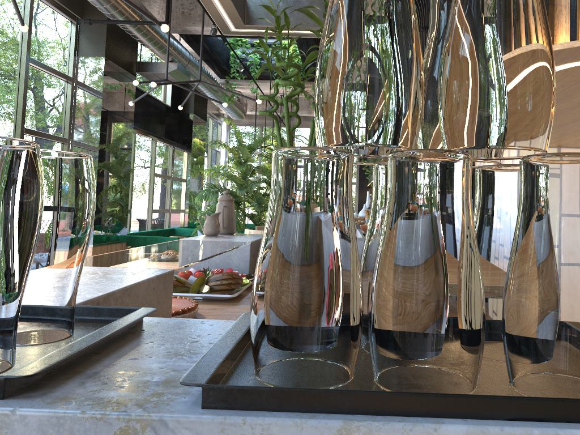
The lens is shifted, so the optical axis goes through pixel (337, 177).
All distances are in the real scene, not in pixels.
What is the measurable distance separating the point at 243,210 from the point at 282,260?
1070cm

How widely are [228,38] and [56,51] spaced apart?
4.99m

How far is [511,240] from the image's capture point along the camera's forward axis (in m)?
0.53

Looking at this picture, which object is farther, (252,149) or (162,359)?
(252,149)

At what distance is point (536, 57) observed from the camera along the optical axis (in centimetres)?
42

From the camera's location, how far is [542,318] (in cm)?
41

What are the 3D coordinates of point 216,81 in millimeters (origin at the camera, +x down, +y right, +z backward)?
(-1889, -2390, -9894)

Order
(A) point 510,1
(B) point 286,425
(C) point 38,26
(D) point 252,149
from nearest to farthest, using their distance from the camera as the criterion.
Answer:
(B) point 286,425 → (A) point 510,1 → (C) point 38,26 → (D) point 252,149

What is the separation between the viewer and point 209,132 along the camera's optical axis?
44.8 ft

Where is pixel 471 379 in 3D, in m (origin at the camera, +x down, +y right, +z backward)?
(0.17, 0.11, -0.42)

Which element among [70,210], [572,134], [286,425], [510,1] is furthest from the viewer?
[572,134]

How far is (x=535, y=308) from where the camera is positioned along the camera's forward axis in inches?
16.4

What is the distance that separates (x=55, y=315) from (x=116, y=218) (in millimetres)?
7296

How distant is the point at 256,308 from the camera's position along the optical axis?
44cm

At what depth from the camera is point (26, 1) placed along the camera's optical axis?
572cm

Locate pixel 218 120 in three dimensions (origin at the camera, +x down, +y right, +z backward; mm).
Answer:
(-1603, -3405, -14302)

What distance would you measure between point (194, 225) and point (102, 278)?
34.2 feet

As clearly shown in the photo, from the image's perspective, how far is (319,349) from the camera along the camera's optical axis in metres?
0.42

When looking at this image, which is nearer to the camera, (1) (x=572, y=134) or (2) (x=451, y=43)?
(2) (x=451, y=43)

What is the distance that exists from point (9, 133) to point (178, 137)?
515cm

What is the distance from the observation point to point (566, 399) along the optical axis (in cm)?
38

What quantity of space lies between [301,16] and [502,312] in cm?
245

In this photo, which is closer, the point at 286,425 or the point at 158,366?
the point at 286,425
